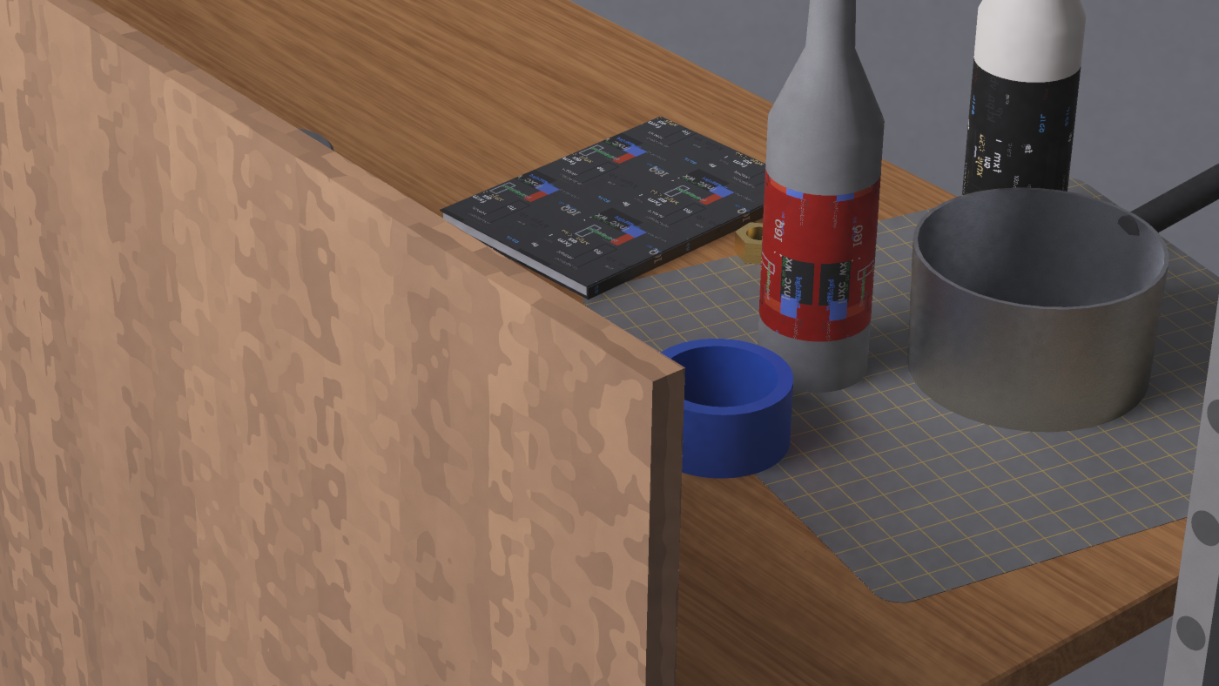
What distance is the book at [617, 206] from the camera at in centimetres?
209 cm

How far back from the pot at [1041, 267] is the surface at [694, 55] along the optical axis in centimetres?
188 cm

how far the surface at [945, 292] from the book at [617, 206]
I need it in centimetres.
34 cm

In this picture, how far from the camera is the surface at [827, 375] in centimetres?
188 cm

Give the depth of the surface at [856, 299] relative to the camera. I need it in centimetres.
186 cm

Depth reading at the surface at [945, 292] in centimetres?
183 cm

what is distance of the surface at [1080, 151] to the camera
I need it in centimetres.
361 cm

Let me know the depth of the surface at [712, 444]. I need it in centimetres.
178 cm

